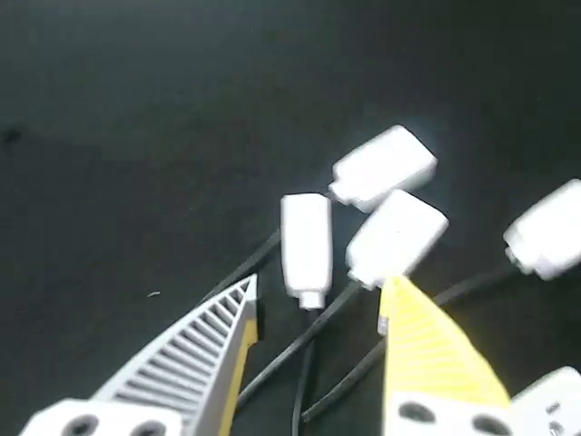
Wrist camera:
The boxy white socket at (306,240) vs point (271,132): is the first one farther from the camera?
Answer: No.
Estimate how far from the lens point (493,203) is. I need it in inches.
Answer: It's 9.3 inches away.
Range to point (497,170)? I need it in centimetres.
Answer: 24.7 centimetres.
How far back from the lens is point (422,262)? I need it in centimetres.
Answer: About 22.3 centimetres.
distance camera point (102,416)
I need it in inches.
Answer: Roughly 2.8 inches from the viewpoint.
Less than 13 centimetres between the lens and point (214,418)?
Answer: Yes.
